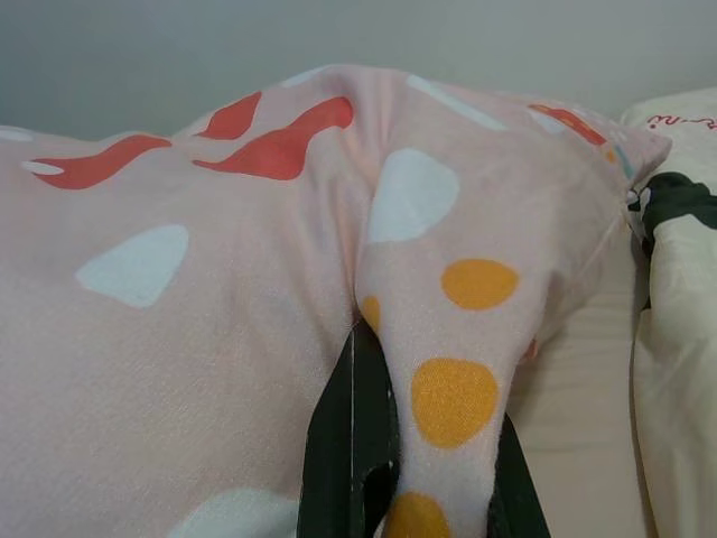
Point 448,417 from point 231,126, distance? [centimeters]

approximately 15.3 cm

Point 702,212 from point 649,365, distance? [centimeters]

approximately 18.6 cm

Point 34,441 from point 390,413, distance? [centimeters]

approximately 5.9 cm

